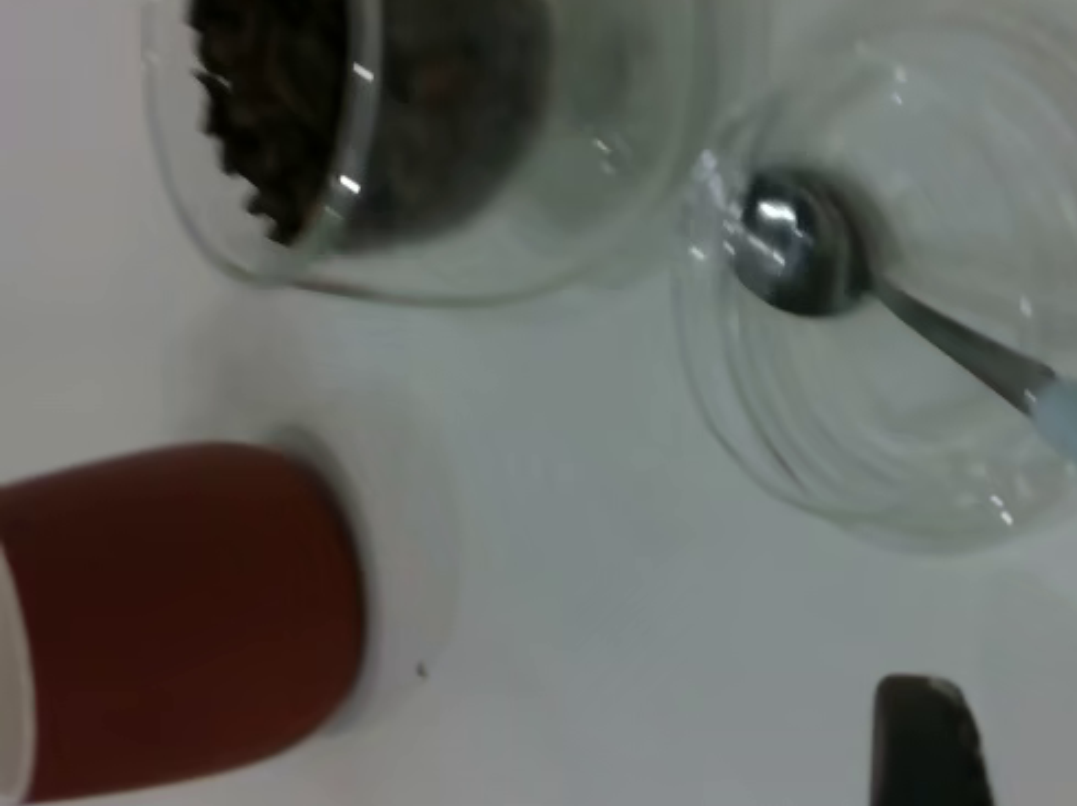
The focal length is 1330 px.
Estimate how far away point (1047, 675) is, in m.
0.216
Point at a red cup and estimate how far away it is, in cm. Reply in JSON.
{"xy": [183, 620], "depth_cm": 33.4}
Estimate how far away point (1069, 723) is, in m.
0.214
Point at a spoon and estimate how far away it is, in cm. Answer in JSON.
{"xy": [807, 251], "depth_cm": 23.4}
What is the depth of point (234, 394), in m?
0.427
